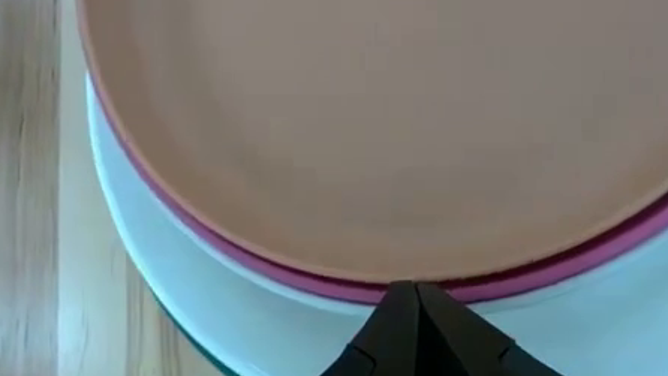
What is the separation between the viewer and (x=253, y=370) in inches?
5.34

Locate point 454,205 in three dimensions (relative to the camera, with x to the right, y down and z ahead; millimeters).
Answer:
(33, 5, 130)

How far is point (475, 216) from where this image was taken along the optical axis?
12.6 centimetres

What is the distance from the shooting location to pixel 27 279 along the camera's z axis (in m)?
0.23

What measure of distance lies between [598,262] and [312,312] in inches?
2.90

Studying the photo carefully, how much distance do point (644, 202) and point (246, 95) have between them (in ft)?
0.38

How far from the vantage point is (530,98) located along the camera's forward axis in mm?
132

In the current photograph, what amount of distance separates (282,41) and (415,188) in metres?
0.07

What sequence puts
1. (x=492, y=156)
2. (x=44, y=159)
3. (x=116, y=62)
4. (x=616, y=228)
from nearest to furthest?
(x=616, y=228) → (x=492, y=156) → (x=116, y=62) → (x=44, y=159)

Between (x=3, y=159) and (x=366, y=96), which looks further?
(x=3, y=159)

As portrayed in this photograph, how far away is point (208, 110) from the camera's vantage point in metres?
0.16

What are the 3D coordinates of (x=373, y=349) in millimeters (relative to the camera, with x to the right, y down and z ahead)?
(6, 24, 70)

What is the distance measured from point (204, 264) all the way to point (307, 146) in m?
0.05

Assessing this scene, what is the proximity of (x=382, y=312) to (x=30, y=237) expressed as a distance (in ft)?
0.68

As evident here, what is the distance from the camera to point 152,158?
146 mm

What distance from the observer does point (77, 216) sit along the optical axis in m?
0.22

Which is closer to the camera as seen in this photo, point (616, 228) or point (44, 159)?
point (616, 228)

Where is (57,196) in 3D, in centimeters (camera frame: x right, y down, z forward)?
(-12.6, 0.5, 23.0)

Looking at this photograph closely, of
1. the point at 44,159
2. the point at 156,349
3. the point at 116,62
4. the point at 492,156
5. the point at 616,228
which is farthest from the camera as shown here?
the point at 44,159

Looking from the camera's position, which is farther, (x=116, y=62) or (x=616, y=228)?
(x=116, y=62)

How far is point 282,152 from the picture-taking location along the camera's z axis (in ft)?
0.49

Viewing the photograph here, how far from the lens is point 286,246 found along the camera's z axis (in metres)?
0.13

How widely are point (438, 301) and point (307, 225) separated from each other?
57 millimetres
